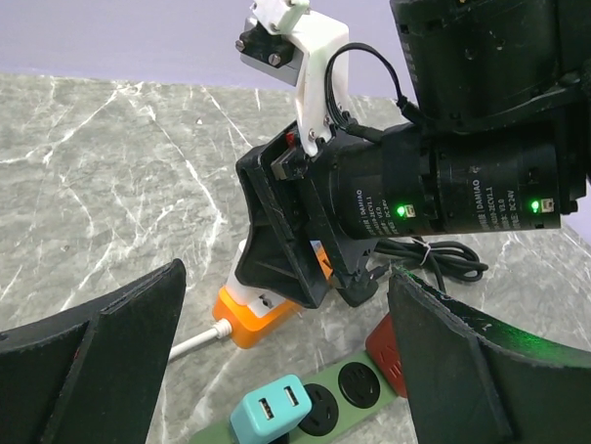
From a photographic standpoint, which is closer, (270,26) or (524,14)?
(524,14)

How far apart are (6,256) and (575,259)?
0.759m

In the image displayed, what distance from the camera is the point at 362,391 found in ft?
0.982

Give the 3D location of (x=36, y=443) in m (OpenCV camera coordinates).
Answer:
(-0.049, 0.042, 0.071)

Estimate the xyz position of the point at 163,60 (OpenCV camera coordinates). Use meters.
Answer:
(-0.183, -0.224, 0.533)

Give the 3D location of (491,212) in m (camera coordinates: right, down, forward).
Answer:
(0.088, -0.004, 0.170)

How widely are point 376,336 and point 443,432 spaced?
0.222 metres

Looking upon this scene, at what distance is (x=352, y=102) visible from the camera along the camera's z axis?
2.356 ft

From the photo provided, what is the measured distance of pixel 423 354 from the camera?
0.344ft

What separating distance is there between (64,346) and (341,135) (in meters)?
0.179

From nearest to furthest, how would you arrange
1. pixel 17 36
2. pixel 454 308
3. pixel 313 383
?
1. pixel 454 308
2. pixel 313 383
3. pixel 17 36

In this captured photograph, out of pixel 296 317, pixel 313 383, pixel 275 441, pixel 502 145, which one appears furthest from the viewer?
pixel 296 317

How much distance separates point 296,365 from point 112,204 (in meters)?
0.234

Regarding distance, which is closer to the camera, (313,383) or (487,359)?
(487,359)

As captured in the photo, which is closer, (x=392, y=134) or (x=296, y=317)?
(x=392, y=134)

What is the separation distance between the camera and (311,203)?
0.659 ft

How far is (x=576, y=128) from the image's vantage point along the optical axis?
0.503 ft

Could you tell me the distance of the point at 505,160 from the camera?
16.0cm

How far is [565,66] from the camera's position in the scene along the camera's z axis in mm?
137

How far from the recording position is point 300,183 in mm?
197

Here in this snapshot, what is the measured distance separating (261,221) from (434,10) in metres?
0.132

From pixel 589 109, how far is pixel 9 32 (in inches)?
21.60

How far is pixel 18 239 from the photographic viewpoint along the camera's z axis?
0.322 m
